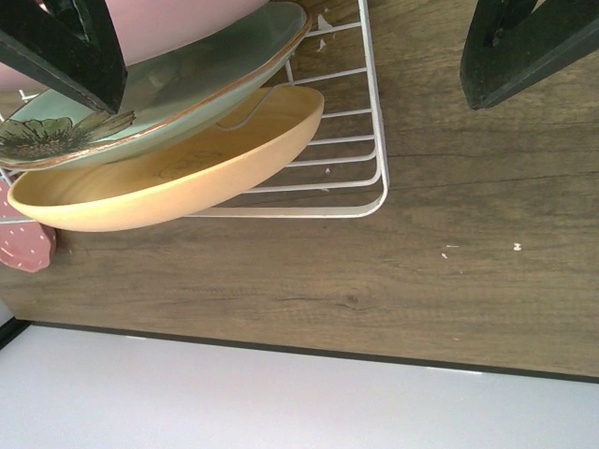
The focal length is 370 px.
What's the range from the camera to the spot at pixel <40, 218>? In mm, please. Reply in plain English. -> The spot at pixel <40, 218> appears at a camera distance of 174 millimetres.
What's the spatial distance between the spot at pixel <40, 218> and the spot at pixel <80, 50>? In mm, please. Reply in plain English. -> In the real scene, the spot at pixel <40, 218> and the spot at pixel <80, 50> are separated by 130 millimetres, point to point.
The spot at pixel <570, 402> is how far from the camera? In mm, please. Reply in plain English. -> The distance from the camera to the spot at pixel <570, 402> comes out to 389 millimetres.
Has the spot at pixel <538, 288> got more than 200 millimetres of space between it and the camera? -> Yes.
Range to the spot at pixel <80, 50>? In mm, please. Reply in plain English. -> The distance from the camera to the spot at pixel <80, 50> comes out to 76 millimetres.
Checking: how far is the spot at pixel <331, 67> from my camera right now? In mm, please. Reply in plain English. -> The distance between the lens and the spot at pixel <331, 67> is 291 millimetres.
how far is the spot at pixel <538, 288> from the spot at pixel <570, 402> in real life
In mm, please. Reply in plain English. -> The estimated distance from the spot at pixel <538, 288> to the spot at pixel <570, 402> is 158 millimetres.
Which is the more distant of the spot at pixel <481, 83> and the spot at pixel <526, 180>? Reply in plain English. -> Between the spot at pixel <481, 83> and the spot at pixel <526, 180>, the more distant from the lens is the spot at pixel <526, 180>.
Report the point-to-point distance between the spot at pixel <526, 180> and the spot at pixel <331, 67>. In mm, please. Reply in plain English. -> The distance from the spot at pixel <526, 180> to the spot at pixel <331, 67> is 178 millimetres.
